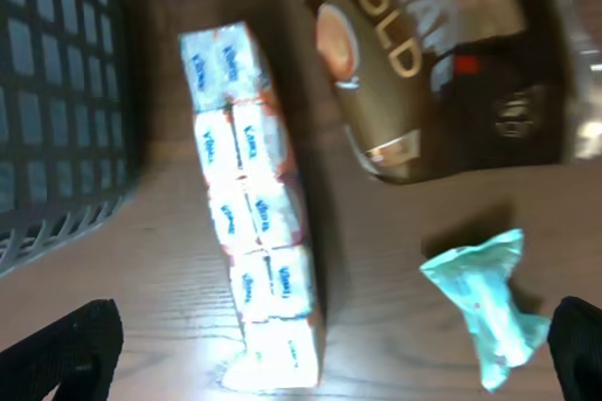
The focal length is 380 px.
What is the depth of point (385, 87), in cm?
24.1
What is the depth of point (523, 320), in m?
0.329
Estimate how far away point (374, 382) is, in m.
0.363
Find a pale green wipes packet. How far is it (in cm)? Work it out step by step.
Location: (469, 271)
Edge pixels: (469, 246), (529, 359)
Apparent size = √((529 − 469)² + (359 − 246)²) = 128 px
Physical size ≈ 10.6 cm
Distance from the camera = focal length × physical size / apparent size = 380 × 10.6 / 128 = 31.5 cm
